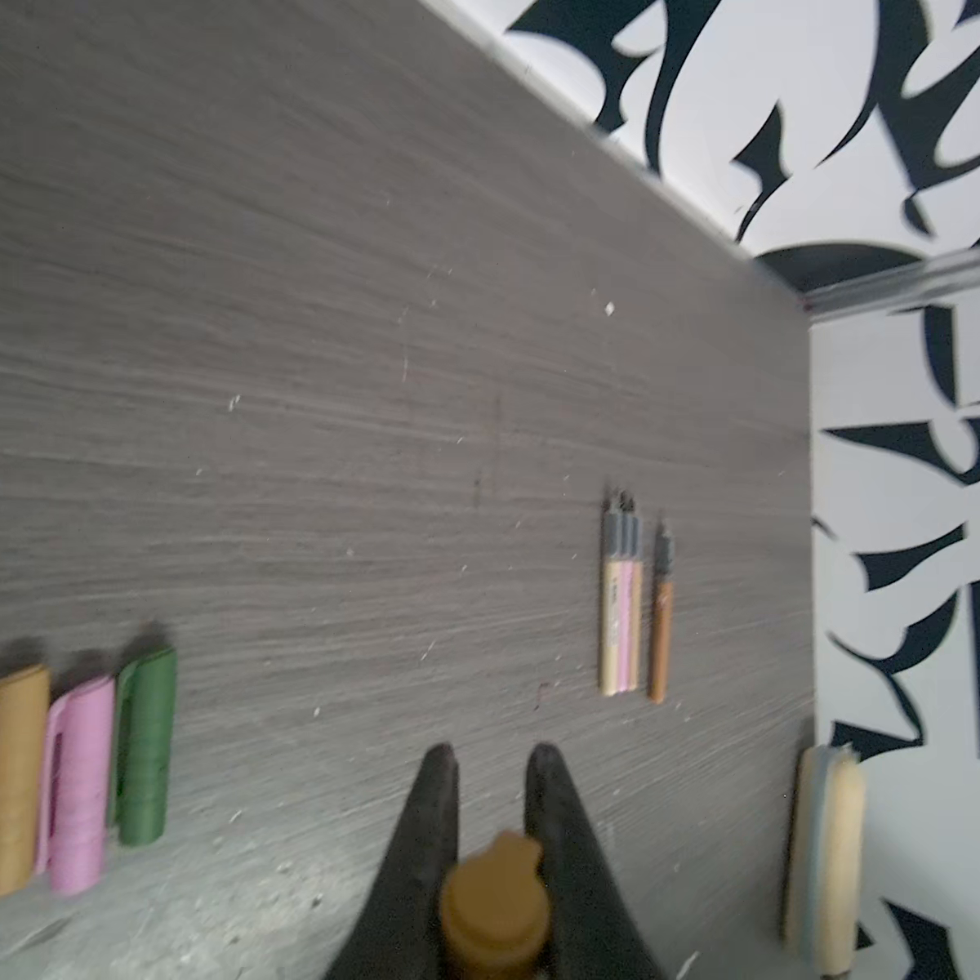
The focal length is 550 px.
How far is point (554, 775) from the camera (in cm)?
8.4
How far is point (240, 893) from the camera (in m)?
0.211
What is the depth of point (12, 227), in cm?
17.6
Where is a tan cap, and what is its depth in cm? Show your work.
Position in the image: (494, 899)
Edges: (438, 905), (550, 905)
Apparent span = 550 − 438 = 112 px
True span ≈ 1.3 cm
Depth = focal length × true span ÷ apparent span = 550 × 1.3 ÷ 112 = 6.4 cm
